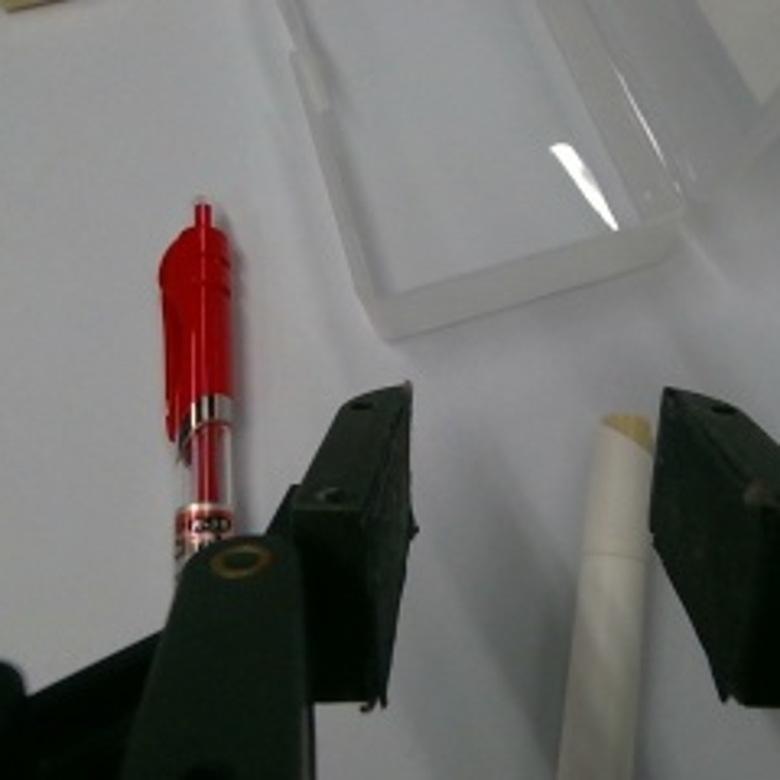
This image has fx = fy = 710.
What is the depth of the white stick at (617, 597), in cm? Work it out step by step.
Actual size ≈ 1.3 cm
Endpoints: (578, 594), (649, 601)
Apparent size = √((649 − 578)² + (601 − 594)²) = 71 px
Distance = focal length × actual size ÷ apparent size = 710 × 1.3 ÷ 71 = 13.0 cm
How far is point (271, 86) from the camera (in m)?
0.192
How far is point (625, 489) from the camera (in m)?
0.137
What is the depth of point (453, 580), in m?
0.142
